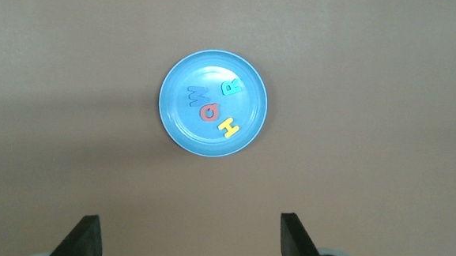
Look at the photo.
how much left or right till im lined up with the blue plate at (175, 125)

left 54 mm

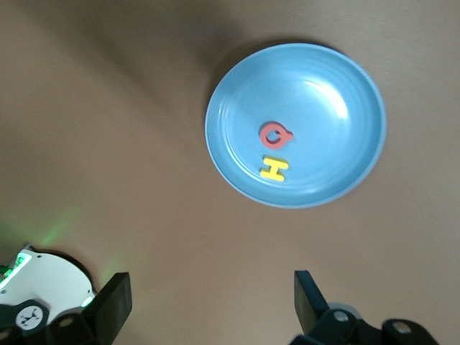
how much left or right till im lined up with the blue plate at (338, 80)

right 123 mm

